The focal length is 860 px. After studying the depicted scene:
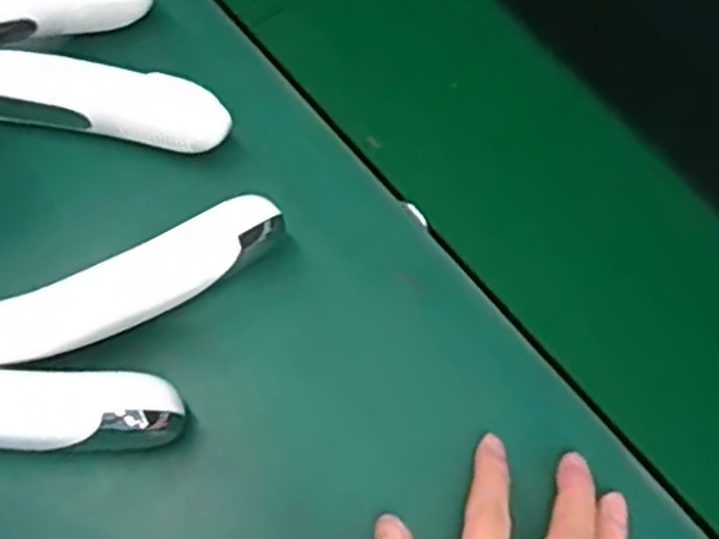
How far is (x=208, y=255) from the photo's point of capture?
38.8cm

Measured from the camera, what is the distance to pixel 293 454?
42.2 centimetres

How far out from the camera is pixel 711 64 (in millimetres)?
861

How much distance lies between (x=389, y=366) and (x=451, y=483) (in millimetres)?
64

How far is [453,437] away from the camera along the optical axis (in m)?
0.421

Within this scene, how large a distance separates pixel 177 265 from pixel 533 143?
229 millimetres

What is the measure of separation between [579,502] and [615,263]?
0.501 ft

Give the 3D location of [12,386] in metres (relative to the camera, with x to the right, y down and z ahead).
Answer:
(-0.151, 0.051, 0.368)

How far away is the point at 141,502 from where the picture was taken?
41.0 cm

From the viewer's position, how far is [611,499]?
414 millimetres

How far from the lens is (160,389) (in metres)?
0.374

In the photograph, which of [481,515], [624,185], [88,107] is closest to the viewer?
[481,515]

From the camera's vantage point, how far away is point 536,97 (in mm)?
499

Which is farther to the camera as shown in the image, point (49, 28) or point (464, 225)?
point (464, 225)

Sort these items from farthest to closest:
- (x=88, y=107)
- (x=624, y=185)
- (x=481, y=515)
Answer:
(x=624, y=185)
(x=88, y=107)
(x=481, y=515)

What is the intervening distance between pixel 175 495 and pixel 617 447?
0.705 feet

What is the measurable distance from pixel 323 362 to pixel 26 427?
0.147 metres

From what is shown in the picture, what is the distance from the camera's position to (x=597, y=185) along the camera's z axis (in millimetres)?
493

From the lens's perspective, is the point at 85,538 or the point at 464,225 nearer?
the point at 85,538

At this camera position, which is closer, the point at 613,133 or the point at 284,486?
the point at 284,486

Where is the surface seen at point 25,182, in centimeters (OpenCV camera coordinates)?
(-17.9, -4.7, 44.7)

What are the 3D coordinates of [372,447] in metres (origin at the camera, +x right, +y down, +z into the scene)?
(0.006, 0.085, 0.422)

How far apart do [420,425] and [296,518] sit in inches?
2.88
